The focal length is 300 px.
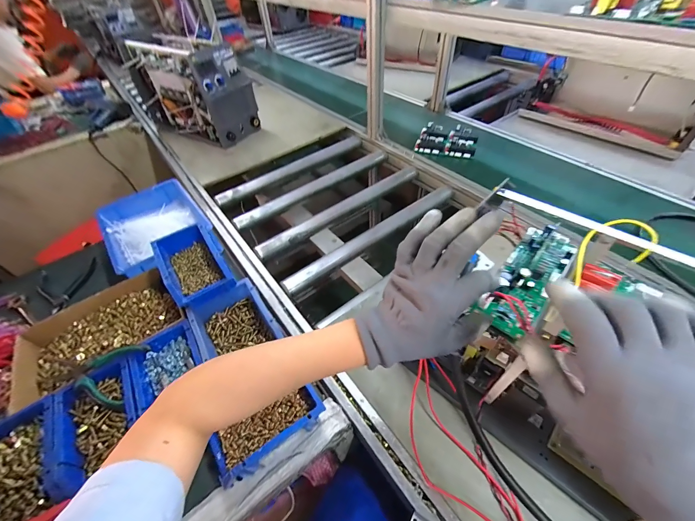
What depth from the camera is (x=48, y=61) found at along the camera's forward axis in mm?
1723

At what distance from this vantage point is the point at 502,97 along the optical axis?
1.289 m

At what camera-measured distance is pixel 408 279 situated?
0.292 m

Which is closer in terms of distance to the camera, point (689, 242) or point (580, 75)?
point (689, 242)

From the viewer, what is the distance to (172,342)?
520mm

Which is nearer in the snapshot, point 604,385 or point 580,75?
point 604,385

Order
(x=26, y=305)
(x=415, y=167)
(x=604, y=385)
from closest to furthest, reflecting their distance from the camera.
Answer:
(x=604, y=385) < (x=26, y=305) < (x=415, y=167)

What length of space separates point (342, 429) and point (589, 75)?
142.6 centimetres

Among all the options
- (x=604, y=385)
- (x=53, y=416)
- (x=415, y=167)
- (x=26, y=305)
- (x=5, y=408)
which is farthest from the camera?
(x=415, y=167)

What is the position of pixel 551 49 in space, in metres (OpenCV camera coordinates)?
(0.408, -0.423, 0.596)

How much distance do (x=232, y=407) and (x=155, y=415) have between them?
0.069 m

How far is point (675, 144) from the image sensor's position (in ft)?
2.941

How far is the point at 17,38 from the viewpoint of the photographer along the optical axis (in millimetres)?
1584

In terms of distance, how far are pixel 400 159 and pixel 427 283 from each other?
89.3 centimetres

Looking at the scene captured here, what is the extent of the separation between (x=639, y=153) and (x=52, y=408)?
1.614 m

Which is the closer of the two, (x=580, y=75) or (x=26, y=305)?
(x=26, y=305)

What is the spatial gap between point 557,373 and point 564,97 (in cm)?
138.3

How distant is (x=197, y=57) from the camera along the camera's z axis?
0.991m

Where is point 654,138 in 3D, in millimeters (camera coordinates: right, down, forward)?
(981, -389, 950)

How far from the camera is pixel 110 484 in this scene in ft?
0.714

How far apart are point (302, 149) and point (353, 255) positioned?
0.550 m

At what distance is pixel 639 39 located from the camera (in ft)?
1.648

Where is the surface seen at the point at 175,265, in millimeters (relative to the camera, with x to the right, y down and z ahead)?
(-341, 10, 591)
